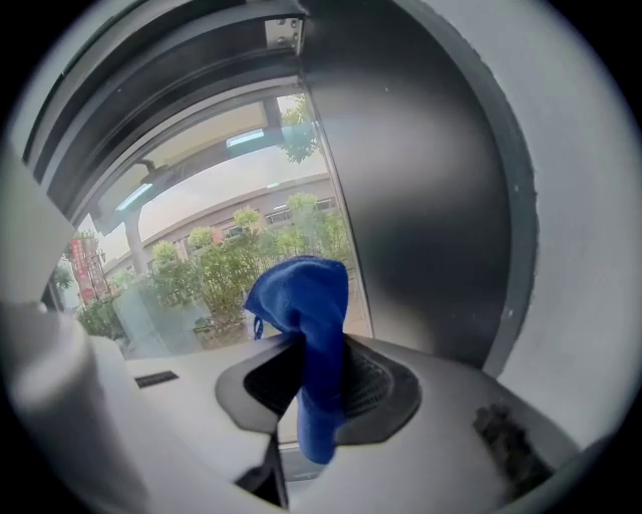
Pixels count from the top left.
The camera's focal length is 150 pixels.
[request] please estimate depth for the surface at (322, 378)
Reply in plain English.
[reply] The depth of the surface at (322, 378) is 8.4 centimetres.
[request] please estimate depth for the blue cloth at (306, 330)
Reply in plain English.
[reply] The depth of the blue cloth at (306, 330) is 8.7 centimetres.
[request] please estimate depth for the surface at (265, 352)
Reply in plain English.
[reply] The depth of the surface at (265, 352) is 6.9 centimetres.
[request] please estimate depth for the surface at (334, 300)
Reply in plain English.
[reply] The depth of the surface at (334, 300) is 9.5 centimetres.
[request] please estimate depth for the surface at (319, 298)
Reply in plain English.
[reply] The depth of the surface at (319, 298) is 9.4 centimetres.
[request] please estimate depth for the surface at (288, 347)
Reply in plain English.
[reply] The depth of the surface at (288, 347) is 7.7 centimetres.
